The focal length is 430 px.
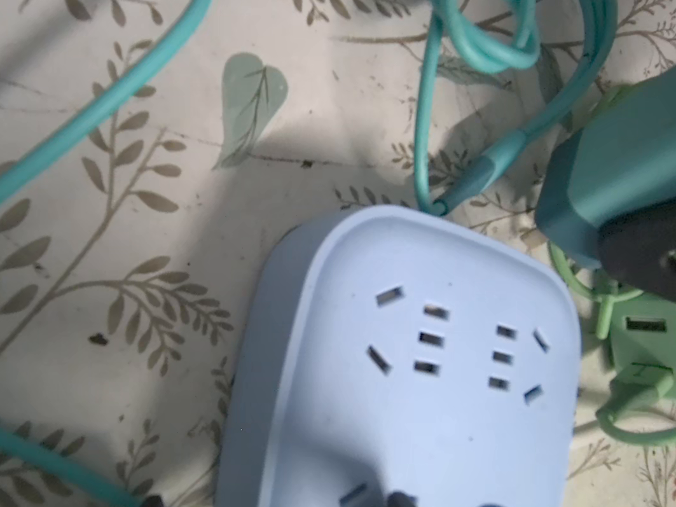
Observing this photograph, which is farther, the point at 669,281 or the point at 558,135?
the point at 558,135

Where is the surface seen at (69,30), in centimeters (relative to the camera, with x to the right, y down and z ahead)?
(-6.2, -4.8, 9.3)

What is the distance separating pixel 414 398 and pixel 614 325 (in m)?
0.125

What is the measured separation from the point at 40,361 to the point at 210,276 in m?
0.043

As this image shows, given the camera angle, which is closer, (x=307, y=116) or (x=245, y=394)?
(x=245, y=394)

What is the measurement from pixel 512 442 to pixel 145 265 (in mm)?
105

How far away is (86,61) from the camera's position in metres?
0.094

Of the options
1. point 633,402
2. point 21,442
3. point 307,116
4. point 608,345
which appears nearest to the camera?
point 21,442

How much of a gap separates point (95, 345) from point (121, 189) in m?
0.035

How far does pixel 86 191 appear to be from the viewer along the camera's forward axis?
9.3cm

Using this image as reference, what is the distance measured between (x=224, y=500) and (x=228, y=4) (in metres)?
0.119

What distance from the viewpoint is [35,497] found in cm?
8.4

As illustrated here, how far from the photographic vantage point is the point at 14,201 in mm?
85

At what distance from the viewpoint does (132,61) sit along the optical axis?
0.100m

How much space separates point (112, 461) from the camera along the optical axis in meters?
0.093

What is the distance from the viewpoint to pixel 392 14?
144 mm

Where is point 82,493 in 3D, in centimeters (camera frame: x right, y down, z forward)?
(-6.0, 5.2, 9.0)

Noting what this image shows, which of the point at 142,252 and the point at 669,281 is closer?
the point at 142,252

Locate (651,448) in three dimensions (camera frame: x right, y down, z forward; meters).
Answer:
(0.140, 0.084, 0.217)

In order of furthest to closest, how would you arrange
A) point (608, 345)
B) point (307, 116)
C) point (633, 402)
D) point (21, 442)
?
point (608, 345), point (633, 402), point (307, 116), point (21, 442)

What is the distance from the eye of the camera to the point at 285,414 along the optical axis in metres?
0.087

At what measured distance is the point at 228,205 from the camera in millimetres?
112
